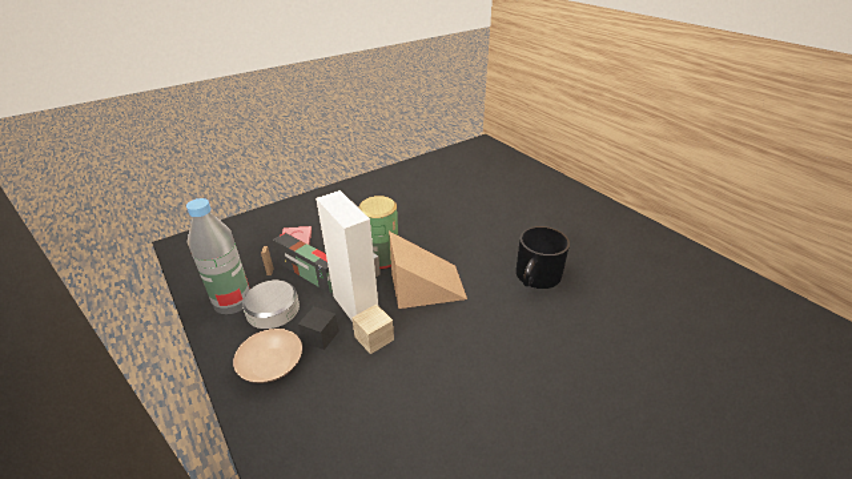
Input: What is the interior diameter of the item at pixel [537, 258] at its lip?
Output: 0.077 meters
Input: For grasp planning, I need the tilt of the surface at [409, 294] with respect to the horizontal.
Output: 90°
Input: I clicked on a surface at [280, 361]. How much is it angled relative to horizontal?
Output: 1°
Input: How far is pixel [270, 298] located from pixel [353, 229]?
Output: 0.221 meters
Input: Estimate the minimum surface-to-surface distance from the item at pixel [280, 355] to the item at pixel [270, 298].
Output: 0.021 meters
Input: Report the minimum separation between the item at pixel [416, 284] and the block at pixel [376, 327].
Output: 0.046 meters
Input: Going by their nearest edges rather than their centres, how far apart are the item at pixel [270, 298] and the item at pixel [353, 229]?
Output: 0.058 meters
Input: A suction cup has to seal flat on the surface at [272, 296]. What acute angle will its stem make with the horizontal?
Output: 90°
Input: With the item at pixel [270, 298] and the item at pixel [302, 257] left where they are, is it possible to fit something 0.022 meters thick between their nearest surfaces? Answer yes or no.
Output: yes
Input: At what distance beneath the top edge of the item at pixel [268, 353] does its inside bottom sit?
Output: 0.020 meters
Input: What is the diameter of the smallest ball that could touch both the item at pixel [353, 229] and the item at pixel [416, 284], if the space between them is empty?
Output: 0.039 meters
